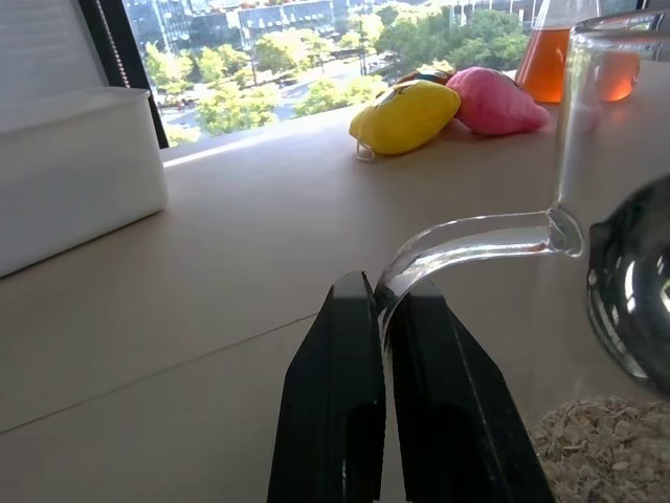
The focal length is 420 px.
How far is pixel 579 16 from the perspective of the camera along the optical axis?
45.5 centimetres

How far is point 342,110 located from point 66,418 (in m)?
0.511

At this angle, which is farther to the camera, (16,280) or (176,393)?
(16,280)

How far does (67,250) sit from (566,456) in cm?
32.5

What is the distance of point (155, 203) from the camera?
1.097 feet

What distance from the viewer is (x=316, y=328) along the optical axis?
75 millimetres

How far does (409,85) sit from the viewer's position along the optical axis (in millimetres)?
393

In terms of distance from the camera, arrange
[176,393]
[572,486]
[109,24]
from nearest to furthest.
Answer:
[572,486] → [176,393] → [109,24]

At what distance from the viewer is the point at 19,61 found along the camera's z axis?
0.568 m

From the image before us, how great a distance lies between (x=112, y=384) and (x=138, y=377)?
0.011 metres

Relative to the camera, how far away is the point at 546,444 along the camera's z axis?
125 millimetres

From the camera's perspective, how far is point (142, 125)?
30.4cm

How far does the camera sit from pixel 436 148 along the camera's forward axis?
409 mm

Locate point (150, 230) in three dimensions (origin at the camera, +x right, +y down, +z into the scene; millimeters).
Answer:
(-148, -17, 314)

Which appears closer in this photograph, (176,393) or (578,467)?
(578,467)

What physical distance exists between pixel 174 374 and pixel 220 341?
0.98 inches

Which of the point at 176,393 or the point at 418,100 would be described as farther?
the point at 418,100

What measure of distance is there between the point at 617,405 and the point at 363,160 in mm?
304

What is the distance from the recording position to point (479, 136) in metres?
0.427

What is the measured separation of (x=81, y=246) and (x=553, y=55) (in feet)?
1.732

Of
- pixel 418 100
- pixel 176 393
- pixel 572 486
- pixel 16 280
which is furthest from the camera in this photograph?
pixel 418 100

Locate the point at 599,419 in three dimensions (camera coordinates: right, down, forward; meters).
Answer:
(0.082, 0.054, 0.129)

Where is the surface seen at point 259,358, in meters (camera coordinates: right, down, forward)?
(-0.036, 0.047, 0.179)
